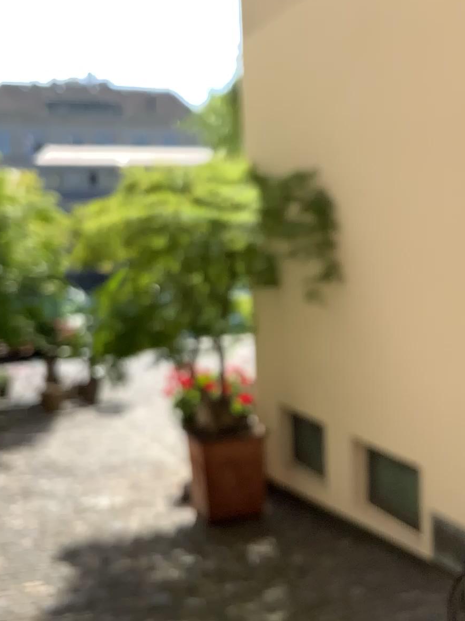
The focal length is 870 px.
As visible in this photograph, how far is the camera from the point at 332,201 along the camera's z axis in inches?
193

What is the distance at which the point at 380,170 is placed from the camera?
440 cm

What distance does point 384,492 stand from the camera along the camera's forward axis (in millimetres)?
4598

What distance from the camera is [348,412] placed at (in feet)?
16.3

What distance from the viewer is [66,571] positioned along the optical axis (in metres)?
4.67

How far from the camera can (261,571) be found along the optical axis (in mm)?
4468

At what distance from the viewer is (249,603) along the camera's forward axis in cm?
400

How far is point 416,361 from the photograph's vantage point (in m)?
4.20

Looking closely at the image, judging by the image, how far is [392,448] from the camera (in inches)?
177
